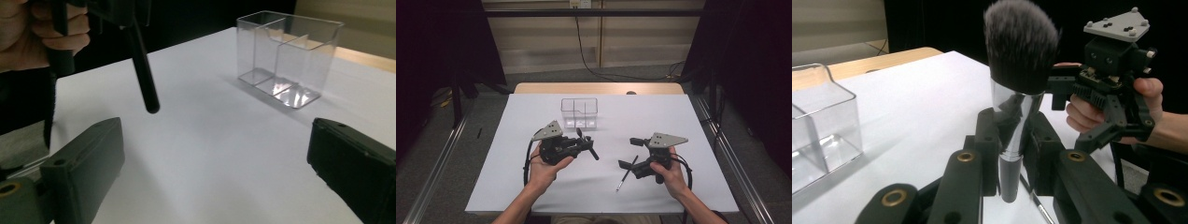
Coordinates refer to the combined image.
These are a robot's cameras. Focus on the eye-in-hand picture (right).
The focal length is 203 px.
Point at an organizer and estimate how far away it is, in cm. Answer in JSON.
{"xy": [819, 126], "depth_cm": 18.9}
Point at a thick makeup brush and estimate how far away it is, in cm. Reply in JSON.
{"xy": [1021, 45], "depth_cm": 5.9}
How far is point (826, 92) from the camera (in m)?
0.226
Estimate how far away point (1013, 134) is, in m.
0.082
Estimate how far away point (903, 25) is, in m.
1.278
